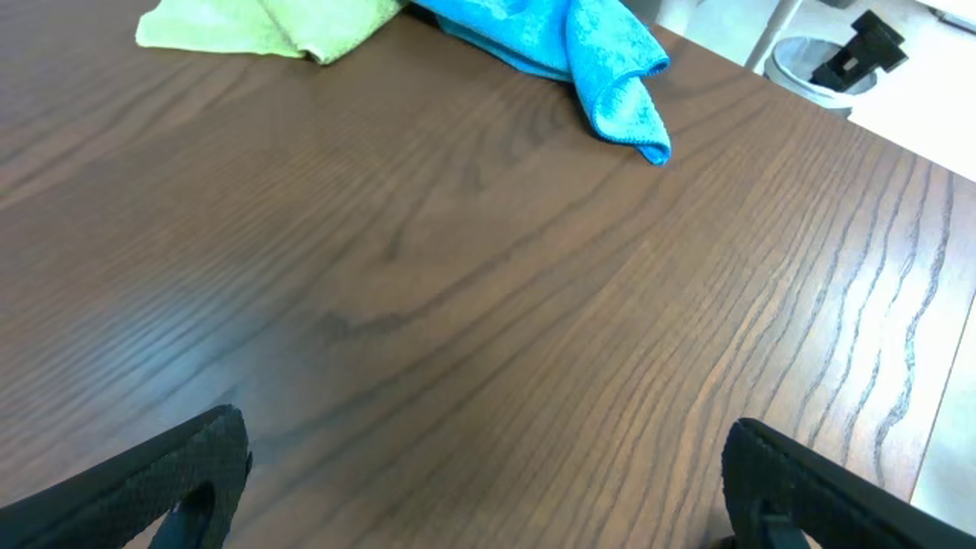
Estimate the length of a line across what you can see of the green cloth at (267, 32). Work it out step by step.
Physical size ≈ 17.9 cm
Edges: (136, 32), (374, 32)
Size in the image = 374 - 136 = 238 px
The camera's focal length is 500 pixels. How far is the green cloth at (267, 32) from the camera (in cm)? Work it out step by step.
Distance from the camera = focal length × physical size / size in the image = 500 × 17.9 / 238 = 37.6 cm
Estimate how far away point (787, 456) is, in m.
0.077
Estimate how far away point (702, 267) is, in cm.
29.6
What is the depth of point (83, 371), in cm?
22.7
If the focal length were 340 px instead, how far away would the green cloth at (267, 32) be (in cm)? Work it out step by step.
Distance from the camera = focal length × physical size / size in the image = 340 × 17.9 / 238 = 25.6 cm
